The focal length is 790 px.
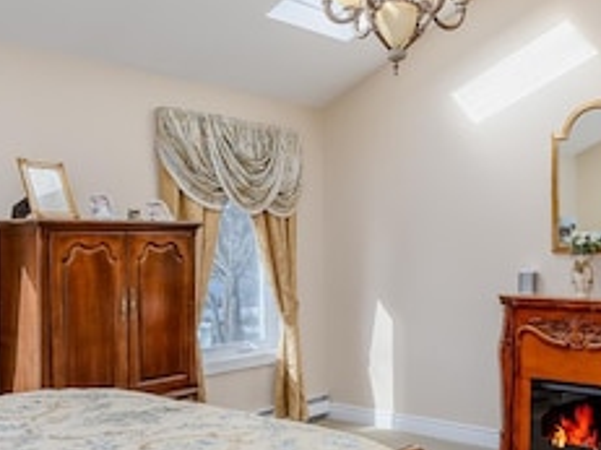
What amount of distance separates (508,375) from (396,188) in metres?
1.58

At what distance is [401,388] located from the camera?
5438 millimetres

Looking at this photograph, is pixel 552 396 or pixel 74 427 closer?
pixel 74 427

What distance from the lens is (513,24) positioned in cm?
481

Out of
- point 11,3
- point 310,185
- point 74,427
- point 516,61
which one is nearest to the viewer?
point 74,427

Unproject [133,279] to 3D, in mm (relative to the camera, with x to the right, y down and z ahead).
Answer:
(-806, 285, 4201)

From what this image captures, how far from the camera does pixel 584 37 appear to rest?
450 cm

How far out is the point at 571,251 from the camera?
4508 mm

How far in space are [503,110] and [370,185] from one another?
1159 millimetres

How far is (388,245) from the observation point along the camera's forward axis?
18.1 ft

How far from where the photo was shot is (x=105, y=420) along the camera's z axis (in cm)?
228

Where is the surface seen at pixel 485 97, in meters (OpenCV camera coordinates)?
(1.20, -0.81, 4.96)

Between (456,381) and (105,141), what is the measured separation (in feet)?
8.57

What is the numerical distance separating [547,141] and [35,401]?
3.28 metres

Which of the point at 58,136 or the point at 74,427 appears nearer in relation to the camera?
the point at 74,427

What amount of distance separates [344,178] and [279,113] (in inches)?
25.7

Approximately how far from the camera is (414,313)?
5347mm

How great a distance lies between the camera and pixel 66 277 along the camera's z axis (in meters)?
3.94

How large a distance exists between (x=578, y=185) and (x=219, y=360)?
253 centimetres

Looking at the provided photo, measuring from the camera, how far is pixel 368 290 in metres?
5.64

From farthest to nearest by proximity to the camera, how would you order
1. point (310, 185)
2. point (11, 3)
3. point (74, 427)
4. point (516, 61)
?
point (310, 185) > point (516, 61) > point (11, 3) > point (74, 427)

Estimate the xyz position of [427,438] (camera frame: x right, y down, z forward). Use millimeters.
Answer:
(878, 1446, 5213)

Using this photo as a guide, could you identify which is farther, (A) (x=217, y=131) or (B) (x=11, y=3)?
(A) (x=217, y=131)
